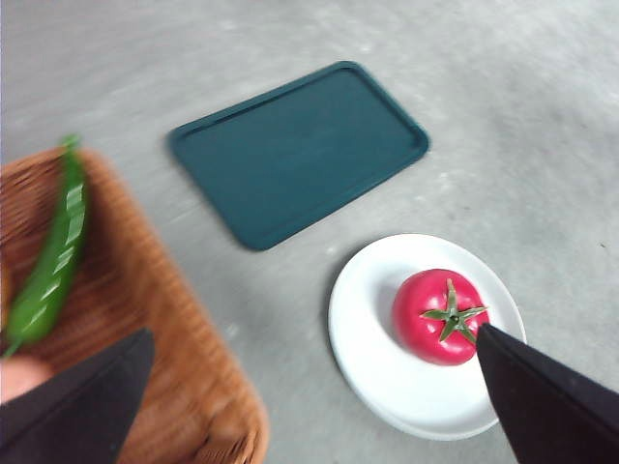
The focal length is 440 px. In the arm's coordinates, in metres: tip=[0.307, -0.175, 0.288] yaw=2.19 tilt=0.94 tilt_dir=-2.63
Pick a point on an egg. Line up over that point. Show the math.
Egg: at (22, 372)
Going straight down, the gripper lands at: (272, 454)
Offset right in the picture ≈ -0.172 m
Offset up in the picture ≈ 0.041 m
Picture right, in the arm's axes = (cos(yaw), sin(yaw)) = (cos(2.19), sin(2.19)) = (-0.580, 0.814)
Picture up, in the arm's axes = (-sin(yaw), cos(yaw)) = (-0.814, -0.580)
Move = offset right × picture right + offset up × picture up = -0.172 × (-0.580, 0.814) + 0.041 × (-0.814, -0.580) = (0.066, -0.164) m
New position = tip + move = (0.307, -0.175) + (0.066, -0.164) = (0.373, -0.339) m
Distance to move = √(0.066² + (-0.164)²) = 0.177 m
Lined up to begin with (within 0.02 m)? 0.177 ≥ 0.02, so no
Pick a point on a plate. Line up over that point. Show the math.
Plate: at (432, 401)
Going straight down, the gripper lands at: (272, 454)
Offset right in the picture ≈ 0.138 m
Offset up in the picture ≈ 0.043 m
Picture right, in the arm's axes = (cos(yaw), sin(yaw)) = (cos(2.19), sin(2.19)) = (-0.580, 0.814)
Picture up, in the arm's axes = (-sin(yaw), cos(yaw)) = (-0.814, -0.580)
Move = offset right × picture right + offset up × picture up = 0.138 × (-0.580, 0.814) + 0.043 × (-0.814, -0.580) = (-0.115, 0.087) m
New position = tip + move = (0.307, -0.175) + (-0.115, 0.087) = (0.192, -0.088) m
Distance to move = √((-0.115)² + 0.087²) = 0.144 m
Lined up to begin with (within 0.02 m)? 0.144 ≥ 0.02, so no
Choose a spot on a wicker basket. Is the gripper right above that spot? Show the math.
Wicker basket: at (200, 415)
Going straight down, the gripper lands at: (272, 454)
Offset right in the picture ≈ -0.057 m
Offset up in the picture ≈ 0.026 m
Picture right, in the arm's axes = (cos(yaw), sin(yaw)) = (cos(2.19), sin(2.19)) = (-0.580, 0.814)
Picture up, in the arm's axes = (-sin(yaw), cos(yaw)) = (-0.814, -0.580)
Move = offset right × picture right + offset up × picture up = -0.057 × (-0.580, 0.814) + 0.026 × (-0.814, -0.580) = (0.012, -0.061) m
New position = tip + move = (0.307, -0.175) + (0.012, -0.061) = (0.319, -0.236) m
Distance to move = √(0.012² + (-0.061)²) = 0.062 m
Lined up (within 0.02 m)? 0.062 ≥ 0.02, so no
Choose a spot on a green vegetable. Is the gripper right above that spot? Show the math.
Green vegetable: at (37, 304)
Going straight down, the gripper lands at: (272, 454)
Offset right in the picture ≈ -0.178 m
Offset up in the picture ≈ 0.091 m
Picture right, in the arm's axes = (cos(yaw), sin(yaw)) = (cos(2.19), sin(2.19)) = (-0.580, 0.814)
Picture up, in the arm's axes = (-sin(yaw), cos(yaw)) = (-0.814, -0.580)
Move = offset right × picture right + offset up × picture up = -0.178 × (-0.580, 0.814) + 0.091 × (-0.814, -0.580) = (0.029, -0.198) m
New position = tip + move = (0.307, -0.175) + (0.029, -0.198) = (0.336, -0.373) m
Distance to move = √(0.029² + (-0.198)²) = 0.200 m
Lined up (within 0.02 m)? 0.200 ≥ 0.02, so no
